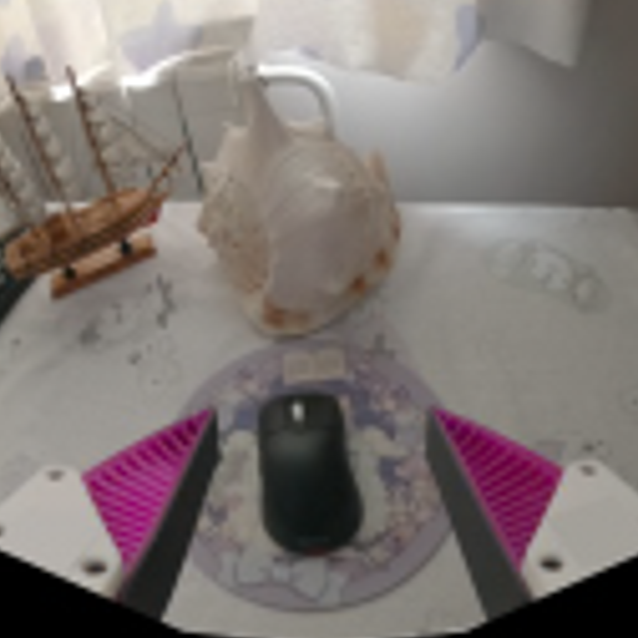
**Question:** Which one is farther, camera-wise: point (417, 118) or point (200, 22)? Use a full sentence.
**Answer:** Of the two, point (417, 118) and point (200, 22), the farther is point (417, 118).

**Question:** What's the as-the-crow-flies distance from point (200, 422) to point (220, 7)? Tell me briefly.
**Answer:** From point (200, 422) to point (220, 7) it is 24.6 inches.

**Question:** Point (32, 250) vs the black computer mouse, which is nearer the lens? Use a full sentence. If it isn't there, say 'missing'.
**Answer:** When point (32, 250) and the black computer mouse are compared by distance to the camera, the closer is the black computer mouse.

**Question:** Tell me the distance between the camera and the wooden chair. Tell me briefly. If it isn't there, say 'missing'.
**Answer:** missing

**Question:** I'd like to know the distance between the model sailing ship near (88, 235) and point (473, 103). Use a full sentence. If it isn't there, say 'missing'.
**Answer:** The real-world distance between the model sailing ship near (88, 235) and point (473, 103) is approximately 23.0 inches.

